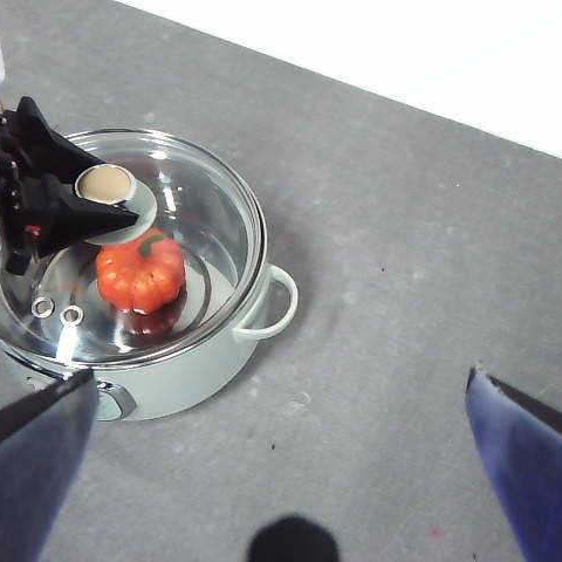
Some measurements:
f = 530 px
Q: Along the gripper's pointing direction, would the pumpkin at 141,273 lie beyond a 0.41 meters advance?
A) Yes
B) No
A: B
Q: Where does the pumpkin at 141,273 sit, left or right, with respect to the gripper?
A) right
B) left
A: B
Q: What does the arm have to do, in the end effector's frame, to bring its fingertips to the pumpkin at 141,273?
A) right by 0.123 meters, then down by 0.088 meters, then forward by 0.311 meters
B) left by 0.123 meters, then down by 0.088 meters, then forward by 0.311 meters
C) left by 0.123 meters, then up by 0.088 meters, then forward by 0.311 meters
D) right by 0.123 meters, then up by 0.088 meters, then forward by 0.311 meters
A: B
